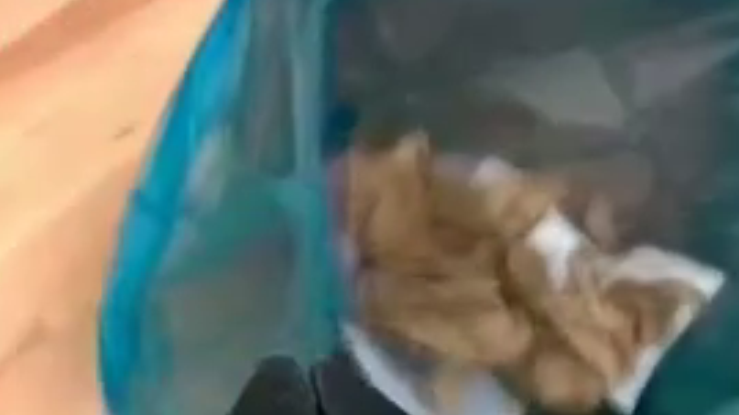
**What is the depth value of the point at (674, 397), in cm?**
35.4 cm

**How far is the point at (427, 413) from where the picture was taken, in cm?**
31.0 cm

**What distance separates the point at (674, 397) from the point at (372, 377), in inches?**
5.0 in

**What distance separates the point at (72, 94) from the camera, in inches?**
18.4 in

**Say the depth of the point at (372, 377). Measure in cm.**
30.0 cm

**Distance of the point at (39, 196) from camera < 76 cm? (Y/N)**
Y

